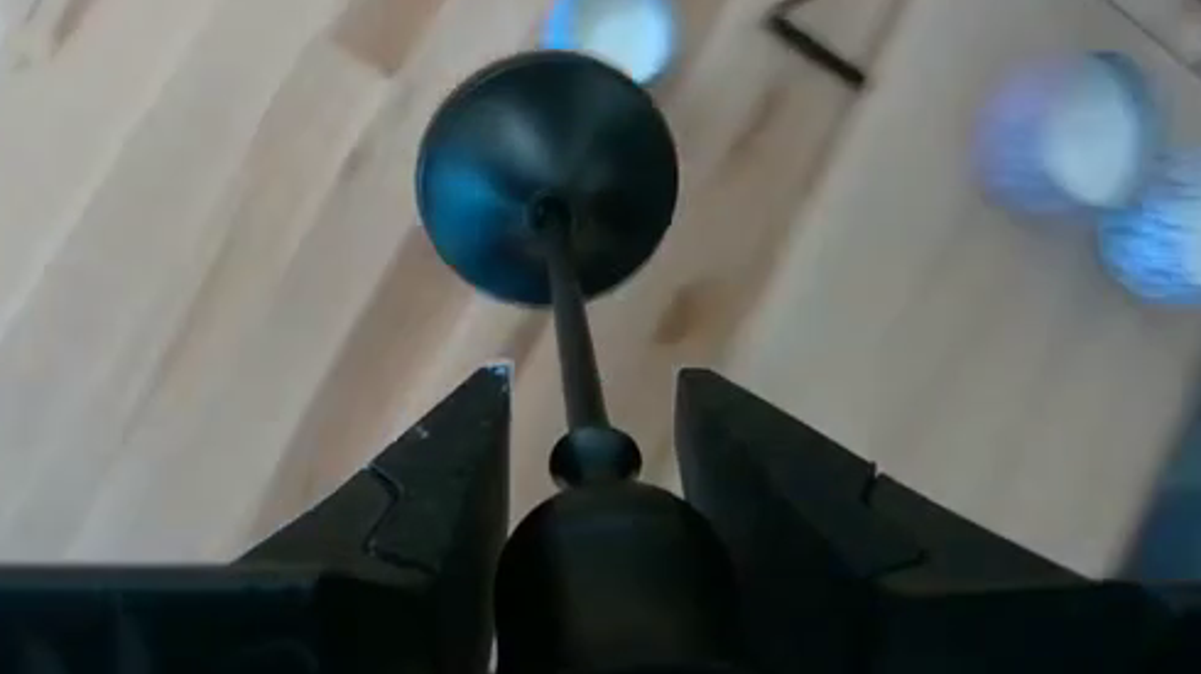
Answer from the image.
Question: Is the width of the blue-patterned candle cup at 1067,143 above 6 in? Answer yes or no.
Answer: no

